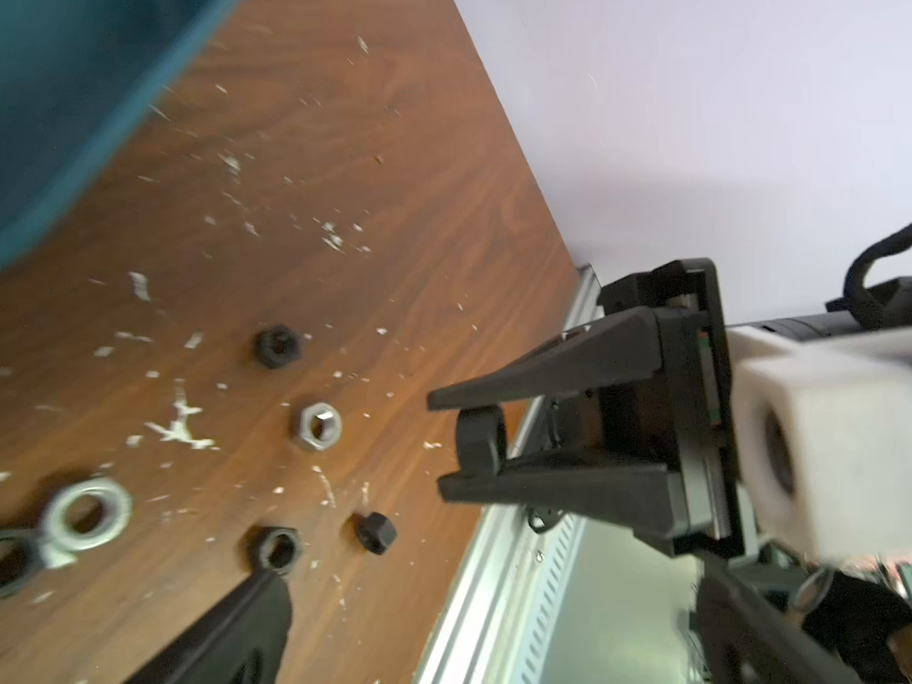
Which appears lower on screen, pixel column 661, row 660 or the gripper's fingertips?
Pixel column 661, row 660
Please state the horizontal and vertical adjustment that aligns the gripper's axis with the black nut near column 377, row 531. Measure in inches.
2.5 to the left, 4.7 down
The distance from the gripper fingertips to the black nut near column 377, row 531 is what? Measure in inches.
6.9
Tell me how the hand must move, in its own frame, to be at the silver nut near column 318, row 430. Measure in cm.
9.9 to the left, 7.3 down, 14.0 forward
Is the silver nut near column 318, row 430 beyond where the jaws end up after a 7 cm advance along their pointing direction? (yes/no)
Yes
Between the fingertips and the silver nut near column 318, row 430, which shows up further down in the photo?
The fingertips
